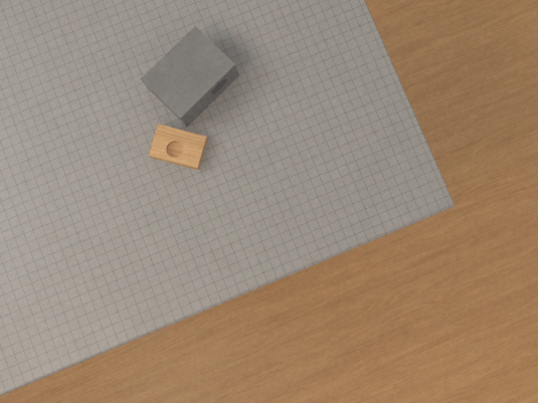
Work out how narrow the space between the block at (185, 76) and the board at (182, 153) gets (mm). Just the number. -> 8
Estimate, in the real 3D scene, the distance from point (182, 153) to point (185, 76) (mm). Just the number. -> 101
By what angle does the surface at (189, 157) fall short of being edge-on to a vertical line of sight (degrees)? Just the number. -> 90
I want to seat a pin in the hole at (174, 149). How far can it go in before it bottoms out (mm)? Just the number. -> 8
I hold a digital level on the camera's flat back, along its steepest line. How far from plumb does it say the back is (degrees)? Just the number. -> 83
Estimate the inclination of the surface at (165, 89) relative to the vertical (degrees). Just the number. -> 90
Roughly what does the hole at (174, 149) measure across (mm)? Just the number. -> 22
